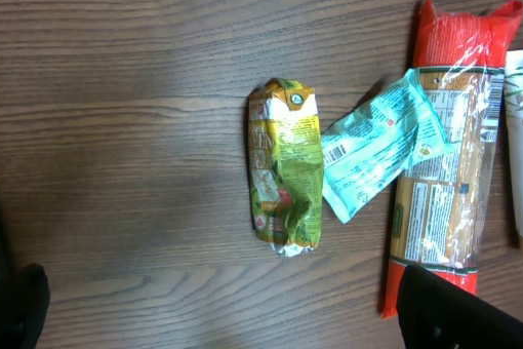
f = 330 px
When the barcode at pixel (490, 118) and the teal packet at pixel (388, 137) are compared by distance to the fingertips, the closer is the teal packet.
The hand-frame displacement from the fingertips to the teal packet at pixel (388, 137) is 5.9 inches to the right, 1.3 inches down and 8.0 inches forward.
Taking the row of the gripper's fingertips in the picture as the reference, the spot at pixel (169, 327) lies below it.
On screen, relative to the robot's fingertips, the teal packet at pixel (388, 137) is higher.
